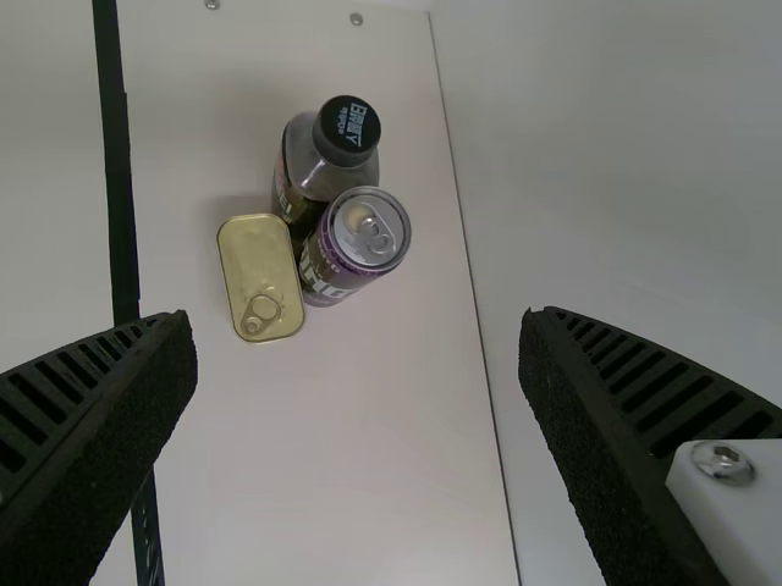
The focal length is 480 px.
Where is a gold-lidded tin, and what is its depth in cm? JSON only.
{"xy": [253, 243], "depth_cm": 37.0}
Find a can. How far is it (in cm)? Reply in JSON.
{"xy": [359, 241], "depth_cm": 29.4}
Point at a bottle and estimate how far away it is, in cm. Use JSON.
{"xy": [326, 158], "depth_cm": 29.7}
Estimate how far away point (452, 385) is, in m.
0.460
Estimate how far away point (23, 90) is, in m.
0.377
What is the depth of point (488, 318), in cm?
47.4
